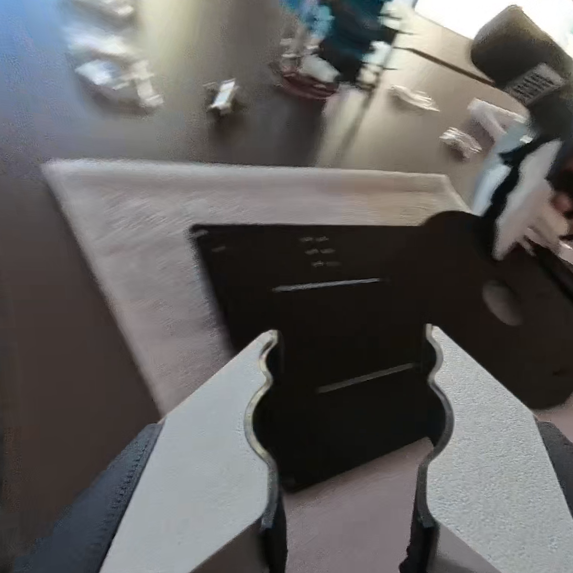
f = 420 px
What depth does the camera see point (446,351) at? 11.0 centimetres, roughly.
Order point (563,291) and point (551,414) by distance to the camera: which is closest? Point (551,414) is the nearer one.
For the log: distance between point (12,180) and point (500,22)? I'd say 32.8 centimetres.
